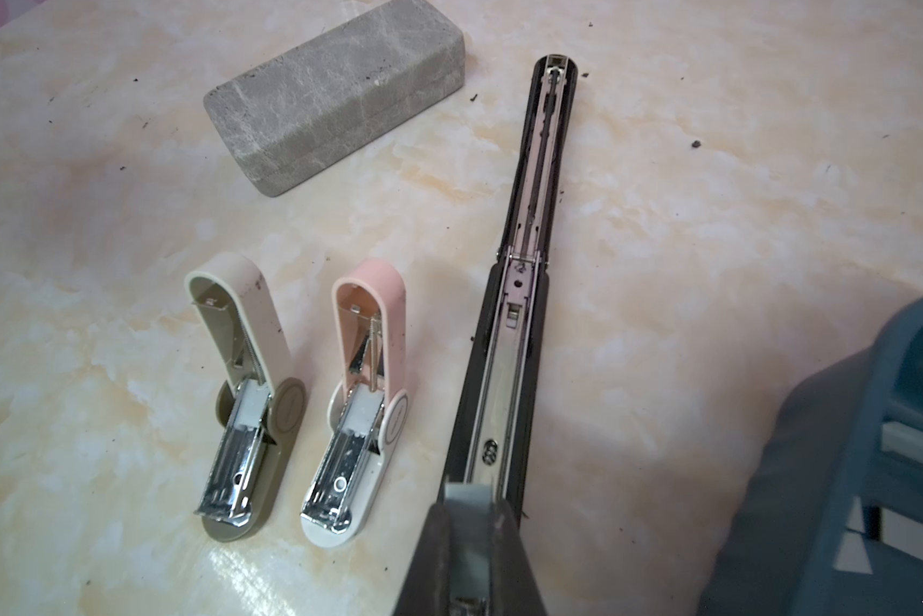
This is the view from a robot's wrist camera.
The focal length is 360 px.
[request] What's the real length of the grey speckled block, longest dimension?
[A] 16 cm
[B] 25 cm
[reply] A
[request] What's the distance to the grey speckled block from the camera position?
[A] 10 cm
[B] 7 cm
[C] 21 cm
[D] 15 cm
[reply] C
